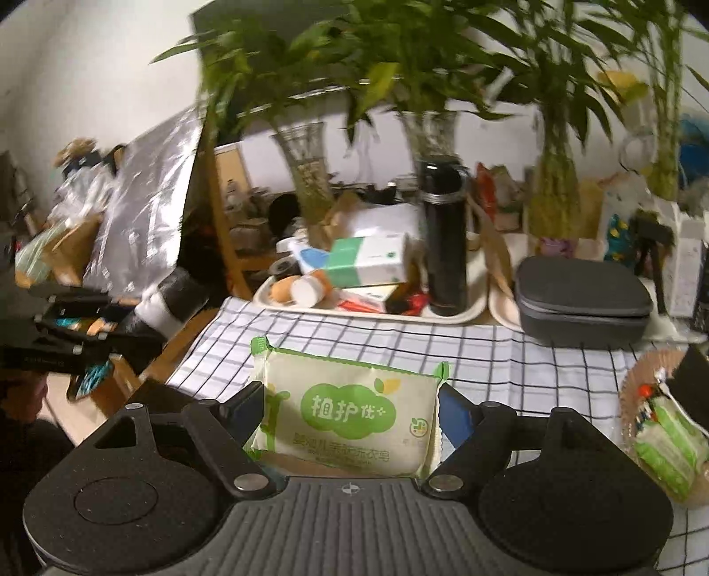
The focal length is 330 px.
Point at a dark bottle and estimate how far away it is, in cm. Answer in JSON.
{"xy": [442, 174], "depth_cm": 38.0}
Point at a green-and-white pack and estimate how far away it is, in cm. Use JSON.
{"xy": [348, 414], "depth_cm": 12.7}
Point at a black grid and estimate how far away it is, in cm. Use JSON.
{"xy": [496, 363], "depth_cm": 41.3}
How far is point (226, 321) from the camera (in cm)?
61.9
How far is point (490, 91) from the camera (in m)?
0.38
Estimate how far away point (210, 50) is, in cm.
42.6
